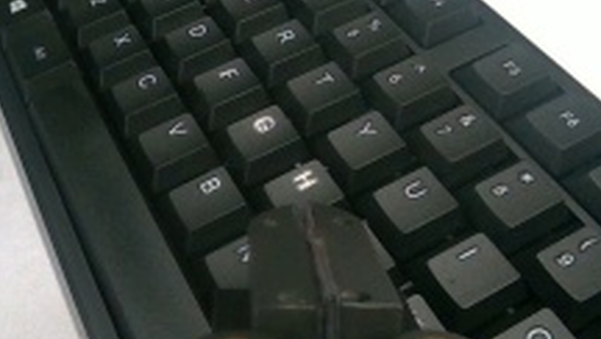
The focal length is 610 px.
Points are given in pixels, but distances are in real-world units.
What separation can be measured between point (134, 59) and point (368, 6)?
0.210 ft

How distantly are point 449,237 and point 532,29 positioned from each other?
9.3 cm

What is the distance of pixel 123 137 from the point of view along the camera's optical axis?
14.9cm

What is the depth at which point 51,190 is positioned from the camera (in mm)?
142

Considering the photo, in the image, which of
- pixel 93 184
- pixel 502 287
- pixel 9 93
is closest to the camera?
pixel 502 287

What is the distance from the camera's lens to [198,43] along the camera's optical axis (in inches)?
6.34

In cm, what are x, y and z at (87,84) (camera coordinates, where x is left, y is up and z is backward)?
(5.7, 2.3, -16.0)

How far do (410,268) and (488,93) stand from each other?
50mm

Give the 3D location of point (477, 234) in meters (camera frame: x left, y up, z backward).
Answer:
(-0.035, -0.013, -0.124)

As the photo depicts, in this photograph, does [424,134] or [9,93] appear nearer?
[424,134]

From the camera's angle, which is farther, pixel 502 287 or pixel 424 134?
pixel 424 134

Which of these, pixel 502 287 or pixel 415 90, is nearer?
pixel 502 287

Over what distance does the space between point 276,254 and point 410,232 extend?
0.05m

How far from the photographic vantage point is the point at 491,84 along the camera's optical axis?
0.15 metres

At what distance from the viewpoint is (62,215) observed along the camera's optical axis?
137 millimetres

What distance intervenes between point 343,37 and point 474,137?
4.3 cm

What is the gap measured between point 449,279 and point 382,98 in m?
0.05

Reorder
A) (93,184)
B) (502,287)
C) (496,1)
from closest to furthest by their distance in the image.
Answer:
(502,287) → (93,184) → (496,1)

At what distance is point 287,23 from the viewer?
6.44 inches

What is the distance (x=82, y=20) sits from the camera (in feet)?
0.55

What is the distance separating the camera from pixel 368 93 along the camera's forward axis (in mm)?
153

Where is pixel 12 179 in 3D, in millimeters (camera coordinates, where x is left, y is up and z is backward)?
(79, -3, -160)

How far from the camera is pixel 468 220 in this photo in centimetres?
13.2
